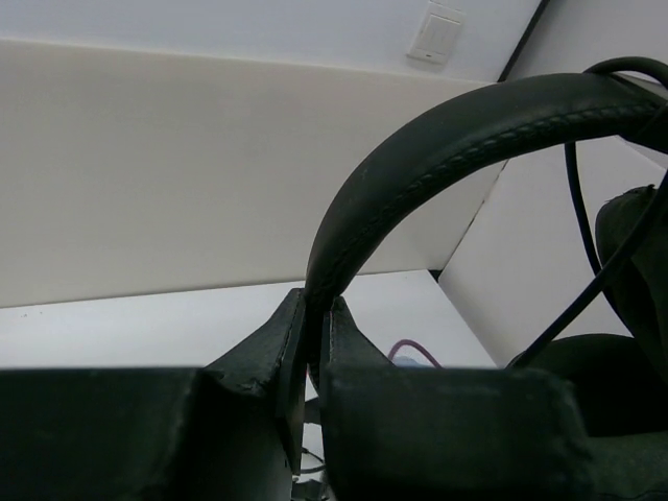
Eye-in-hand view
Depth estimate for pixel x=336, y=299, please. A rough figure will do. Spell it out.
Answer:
twelve centimetres
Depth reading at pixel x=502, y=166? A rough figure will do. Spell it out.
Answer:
ninety-nine centimetres
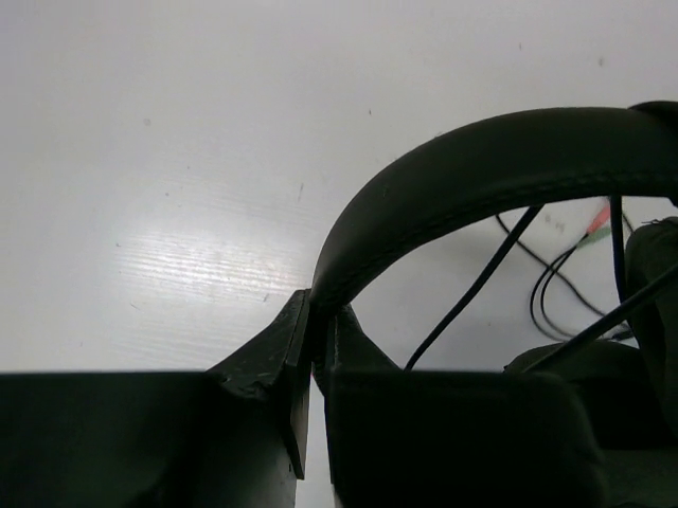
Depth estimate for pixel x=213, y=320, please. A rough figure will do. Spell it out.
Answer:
thirty-seven centimetres
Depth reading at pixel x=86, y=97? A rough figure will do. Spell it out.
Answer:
thirty-eight centimetres
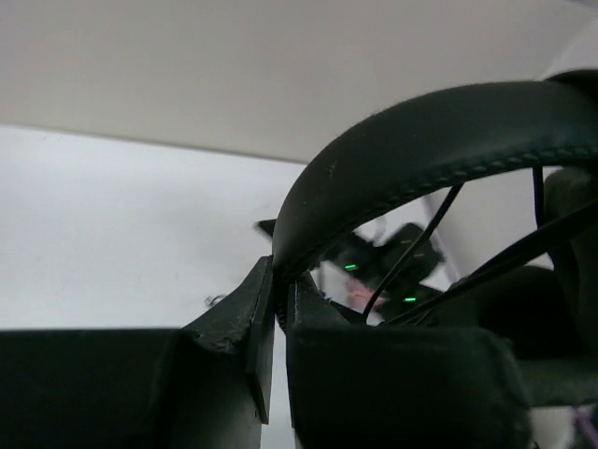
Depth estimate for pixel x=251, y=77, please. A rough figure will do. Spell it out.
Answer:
seventy centimetres
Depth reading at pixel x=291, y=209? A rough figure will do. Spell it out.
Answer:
eleven centimetres
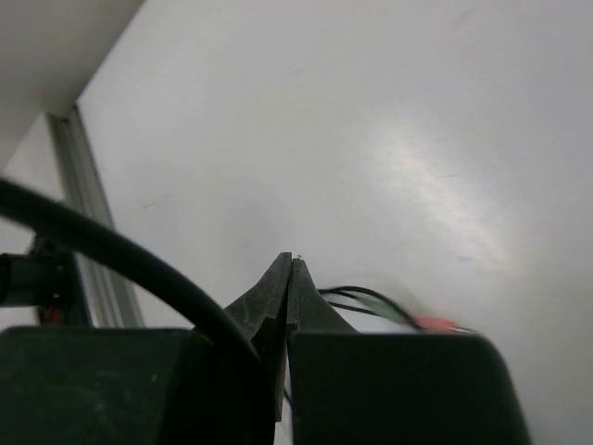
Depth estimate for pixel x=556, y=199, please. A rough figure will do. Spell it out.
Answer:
twenty centimetres
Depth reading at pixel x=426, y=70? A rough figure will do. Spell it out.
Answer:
twenty-five centimetres
